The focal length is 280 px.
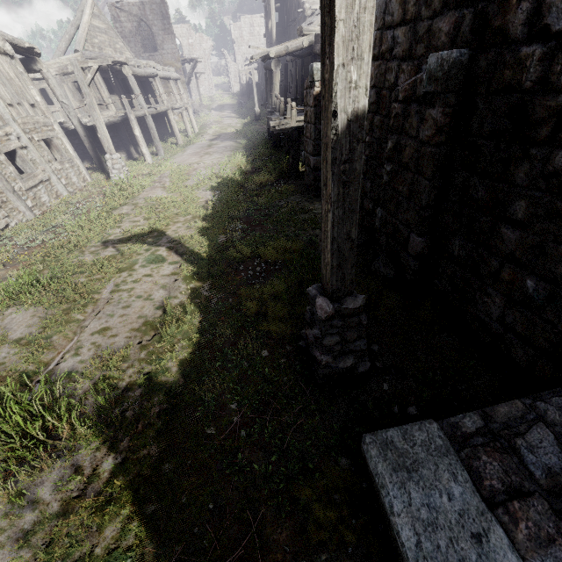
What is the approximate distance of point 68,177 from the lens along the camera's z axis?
42.0ft

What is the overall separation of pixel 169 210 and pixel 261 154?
838 cm

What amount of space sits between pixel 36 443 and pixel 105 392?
35.8 inches

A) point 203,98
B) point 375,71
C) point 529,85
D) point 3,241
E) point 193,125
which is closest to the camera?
point 529,85

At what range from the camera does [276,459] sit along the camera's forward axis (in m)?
3.07

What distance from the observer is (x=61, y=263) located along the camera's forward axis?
6863 mm

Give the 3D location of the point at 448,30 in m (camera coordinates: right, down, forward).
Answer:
(2.06, -3.09, 3.46)

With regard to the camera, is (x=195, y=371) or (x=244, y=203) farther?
(x=244, y=203)

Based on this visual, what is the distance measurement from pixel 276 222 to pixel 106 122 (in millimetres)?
15867

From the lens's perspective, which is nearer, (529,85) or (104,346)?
(529,85)

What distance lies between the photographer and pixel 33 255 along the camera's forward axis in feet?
25.1

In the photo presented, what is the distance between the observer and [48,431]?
10.8 feet

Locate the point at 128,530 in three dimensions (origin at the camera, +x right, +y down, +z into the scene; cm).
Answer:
(-140, 229, 258)

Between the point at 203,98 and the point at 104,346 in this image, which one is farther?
the point at 203,98

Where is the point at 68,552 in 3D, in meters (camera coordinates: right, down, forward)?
(-1.85, 2.36, 2.44)

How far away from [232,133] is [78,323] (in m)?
23.9

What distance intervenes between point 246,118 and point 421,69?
34.4 metres

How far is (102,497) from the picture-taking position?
269 centimetres

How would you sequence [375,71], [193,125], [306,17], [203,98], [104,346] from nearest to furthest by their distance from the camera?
[104,346], [375,71], [306,17], [193,125], [203,98]

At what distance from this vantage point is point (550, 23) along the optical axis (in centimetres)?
246

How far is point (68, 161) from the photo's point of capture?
1298cm

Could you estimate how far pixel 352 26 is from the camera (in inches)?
74.8

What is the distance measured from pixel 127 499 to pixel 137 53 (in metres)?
42.7
